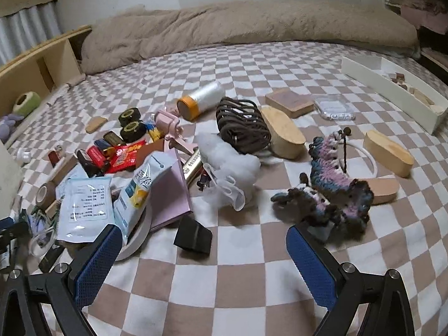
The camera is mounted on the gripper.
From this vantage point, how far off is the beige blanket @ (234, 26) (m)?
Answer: approximately 0.666m
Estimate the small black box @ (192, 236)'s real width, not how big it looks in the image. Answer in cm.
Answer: approximately 3.0cm
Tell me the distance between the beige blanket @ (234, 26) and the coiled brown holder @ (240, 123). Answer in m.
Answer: approximately 0.748m
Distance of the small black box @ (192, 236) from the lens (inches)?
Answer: approximately 6.1in
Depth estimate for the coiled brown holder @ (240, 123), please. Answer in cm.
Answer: approximately 20.0cm
